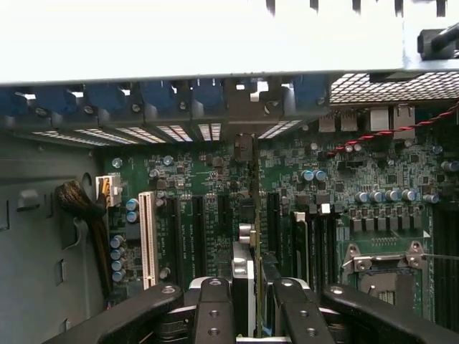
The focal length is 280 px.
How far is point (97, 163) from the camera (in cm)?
22.9
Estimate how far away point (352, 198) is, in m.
0.238
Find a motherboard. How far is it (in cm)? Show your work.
Position in the image: (346, 207)
Opposite edges: (122, 200), (445, 217)
Apparent span = √((445 − 122)² + (217 − 200)²) = 323 px
Actual span ≈ 27.4 cm
Distance = focal length × actual span ÷ apparent span = 280 × 27.4 ÷ 323 = 23.8 cm
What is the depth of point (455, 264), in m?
0.242
